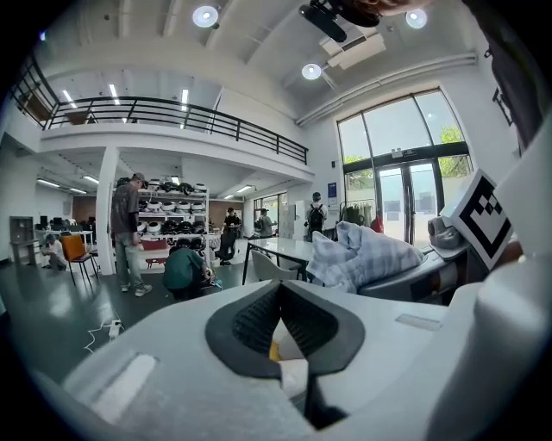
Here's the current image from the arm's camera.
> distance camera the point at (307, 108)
~4.0 metres
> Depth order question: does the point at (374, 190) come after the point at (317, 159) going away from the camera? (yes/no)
No
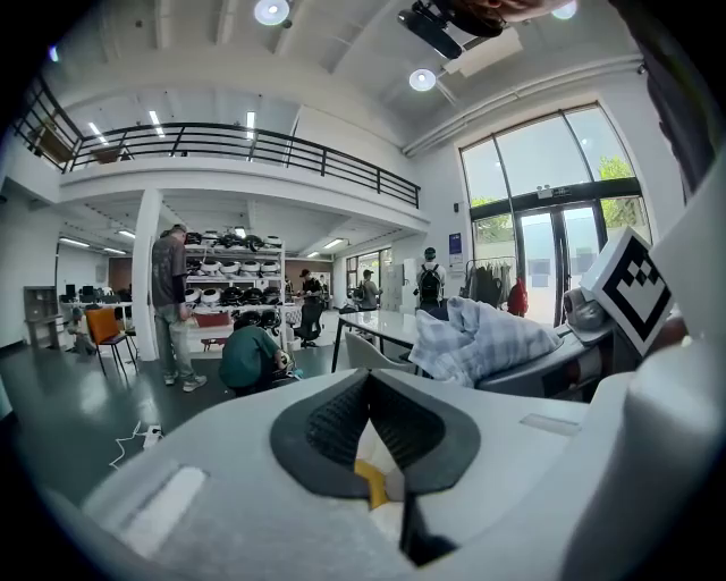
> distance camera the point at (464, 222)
~3.2 metres
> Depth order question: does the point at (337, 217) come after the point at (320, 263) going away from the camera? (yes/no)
No
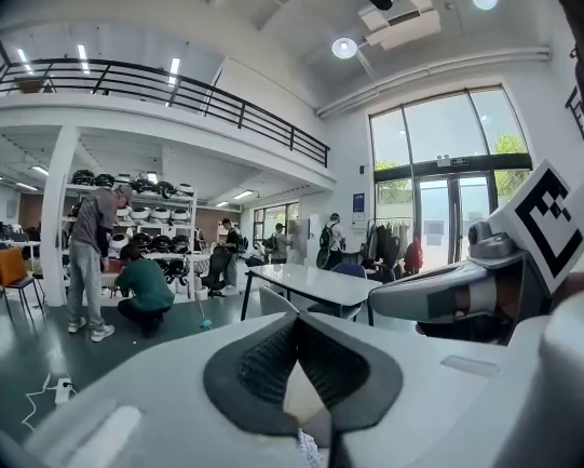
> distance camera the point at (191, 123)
~1.8 metres
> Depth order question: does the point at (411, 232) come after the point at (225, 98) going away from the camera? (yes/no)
Yes
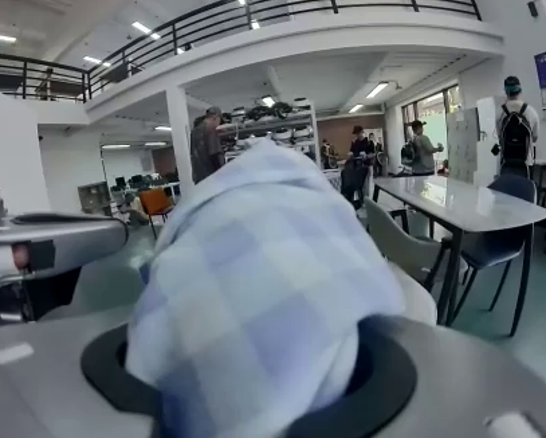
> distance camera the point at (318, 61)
~2.8 metres
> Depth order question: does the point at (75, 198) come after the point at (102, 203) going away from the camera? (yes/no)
No
